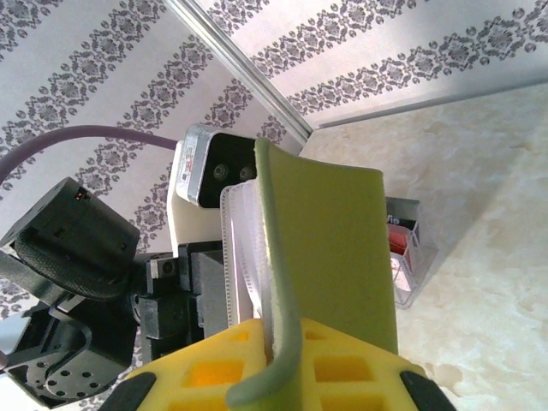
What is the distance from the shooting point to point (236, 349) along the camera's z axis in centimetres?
7.3

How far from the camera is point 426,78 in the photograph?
60.3cm

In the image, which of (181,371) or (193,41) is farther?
(193,41)

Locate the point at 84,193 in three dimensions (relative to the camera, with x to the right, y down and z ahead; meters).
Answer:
(-0.118, -0.009, 0.209)

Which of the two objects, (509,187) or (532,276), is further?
(509,187)

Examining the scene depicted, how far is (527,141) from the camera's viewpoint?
1.437 ft

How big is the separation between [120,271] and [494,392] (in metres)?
0.35

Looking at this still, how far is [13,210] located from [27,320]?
46.1 cm

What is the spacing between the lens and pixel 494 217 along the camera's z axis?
0.41m

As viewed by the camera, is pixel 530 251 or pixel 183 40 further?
pixel 183 40

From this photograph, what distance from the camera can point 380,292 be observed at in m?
0.12

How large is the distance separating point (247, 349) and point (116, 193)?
71.1cm

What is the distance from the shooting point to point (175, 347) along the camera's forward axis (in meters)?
0.17

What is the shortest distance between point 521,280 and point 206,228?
346 millimetres

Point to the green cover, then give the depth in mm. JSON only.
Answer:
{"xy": [334, 239], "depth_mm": 112}

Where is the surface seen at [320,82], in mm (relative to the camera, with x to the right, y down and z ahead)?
(105, -285, 758)

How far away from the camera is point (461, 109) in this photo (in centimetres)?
55.8

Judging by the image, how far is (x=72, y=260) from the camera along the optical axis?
0.20m
